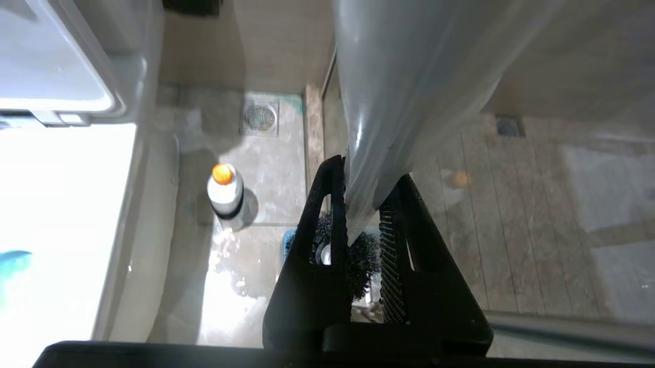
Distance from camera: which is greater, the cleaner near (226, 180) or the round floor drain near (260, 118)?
The round floor drain.

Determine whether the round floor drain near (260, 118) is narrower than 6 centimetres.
No.

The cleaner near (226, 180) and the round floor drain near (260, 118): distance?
15.3 inches.

